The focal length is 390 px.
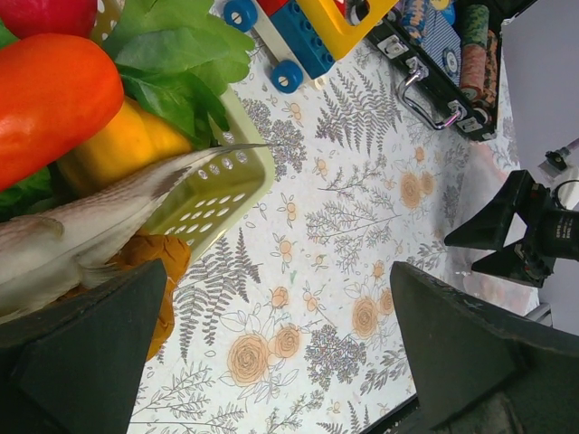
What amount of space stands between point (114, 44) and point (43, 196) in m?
0.089

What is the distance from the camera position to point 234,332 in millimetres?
305

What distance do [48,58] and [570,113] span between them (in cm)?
80.9

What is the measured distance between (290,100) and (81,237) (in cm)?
26.6

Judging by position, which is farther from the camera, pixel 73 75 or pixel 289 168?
pixel 289 168

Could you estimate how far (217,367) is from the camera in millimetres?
292

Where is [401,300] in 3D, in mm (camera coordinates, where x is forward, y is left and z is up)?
(135, -39, -29)

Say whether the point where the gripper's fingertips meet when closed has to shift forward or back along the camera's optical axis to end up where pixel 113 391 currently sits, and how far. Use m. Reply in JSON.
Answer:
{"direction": "back", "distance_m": 0.045}

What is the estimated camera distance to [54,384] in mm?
77

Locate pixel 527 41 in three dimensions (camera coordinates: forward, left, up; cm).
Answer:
(72.5, -44.0, 32.5)

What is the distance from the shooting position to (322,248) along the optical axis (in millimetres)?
377

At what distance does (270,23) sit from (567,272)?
2.350ft

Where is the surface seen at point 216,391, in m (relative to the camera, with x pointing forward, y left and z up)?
(0.290, 0.055, -0.131)

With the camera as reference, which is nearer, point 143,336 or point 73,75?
point 143,336

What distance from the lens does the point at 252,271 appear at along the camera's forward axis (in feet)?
1.057

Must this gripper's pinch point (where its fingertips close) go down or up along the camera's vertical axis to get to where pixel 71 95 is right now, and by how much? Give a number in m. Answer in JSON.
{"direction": "up", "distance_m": 0.069}

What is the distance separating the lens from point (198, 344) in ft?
0.932

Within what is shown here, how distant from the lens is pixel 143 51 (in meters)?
0.183

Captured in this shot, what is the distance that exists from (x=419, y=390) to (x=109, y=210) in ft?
0.430

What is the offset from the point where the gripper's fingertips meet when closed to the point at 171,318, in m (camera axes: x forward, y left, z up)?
(0.007, 0.042, -0.021)

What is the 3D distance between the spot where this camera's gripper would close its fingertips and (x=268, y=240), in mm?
187

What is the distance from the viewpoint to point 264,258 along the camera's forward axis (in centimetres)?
33.1

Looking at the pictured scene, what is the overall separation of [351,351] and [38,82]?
0.344 meters

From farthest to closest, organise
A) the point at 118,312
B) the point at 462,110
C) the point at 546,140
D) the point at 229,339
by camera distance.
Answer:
the point at 546,140 → the point at 462,110 → the point at 229,339 → the point at 118,312

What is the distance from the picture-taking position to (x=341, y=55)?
336 millimetres

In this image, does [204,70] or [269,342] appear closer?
[204,70]

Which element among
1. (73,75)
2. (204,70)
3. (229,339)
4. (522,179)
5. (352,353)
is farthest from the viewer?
(522,179)
